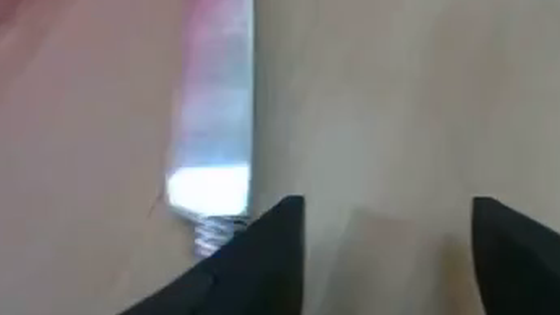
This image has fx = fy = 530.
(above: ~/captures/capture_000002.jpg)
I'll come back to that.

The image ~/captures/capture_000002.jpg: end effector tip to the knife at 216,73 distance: 0.056 meters
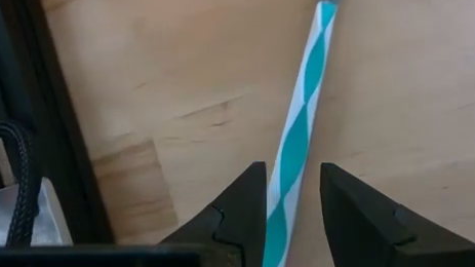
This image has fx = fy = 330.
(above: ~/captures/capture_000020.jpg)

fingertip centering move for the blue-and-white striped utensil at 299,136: 0.003 meters to the right; 0.008 meters up
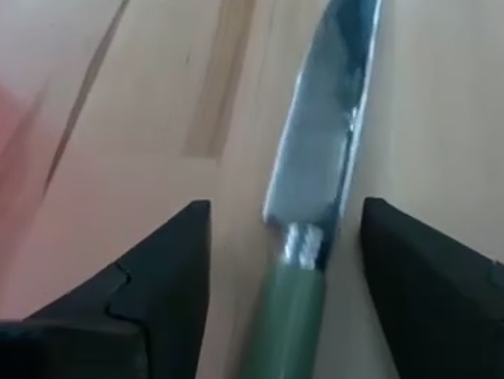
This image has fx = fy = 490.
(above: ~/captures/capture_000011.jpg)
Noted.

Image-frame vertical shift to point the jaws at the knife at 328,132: Up
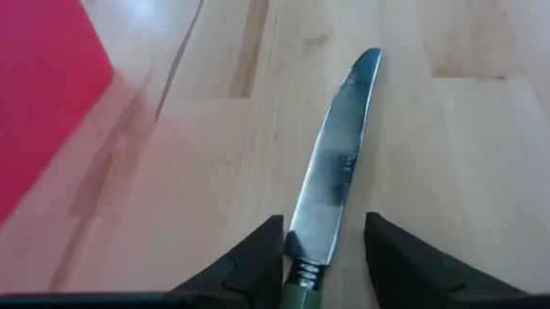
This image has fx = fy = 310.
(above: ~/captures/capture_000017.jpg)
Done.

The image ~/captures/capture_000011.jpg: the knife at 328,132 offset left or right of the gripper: 0.009 meters to the right
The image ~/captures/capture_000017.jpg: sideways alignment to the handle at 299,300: 0.009 meters to the left
